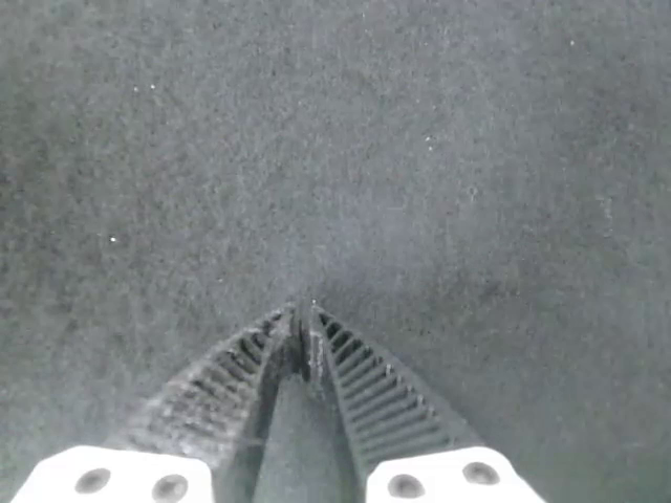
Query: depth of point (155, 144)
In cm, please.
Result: Depth: 14.5 centimeters.
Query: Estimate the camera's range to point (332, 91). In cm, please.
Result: It's 14.9 centimeters away.
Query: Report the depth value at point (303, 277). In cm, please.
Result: It's roughly 13.9 centimeters from the lens.
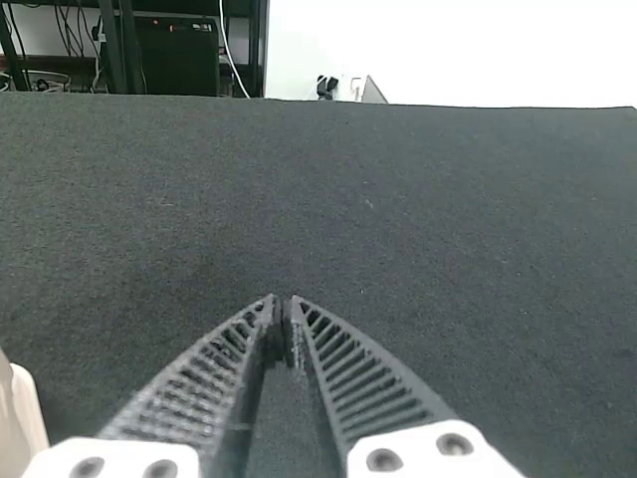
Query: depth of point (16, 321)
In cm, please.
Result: Depth: 27.4 centimeters.
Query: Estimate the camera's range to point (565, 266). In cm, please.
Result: It's 35.8 centimeters away.
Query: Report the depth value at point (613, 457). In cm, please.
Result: It's roughly 24.8 centimeters from the lens.
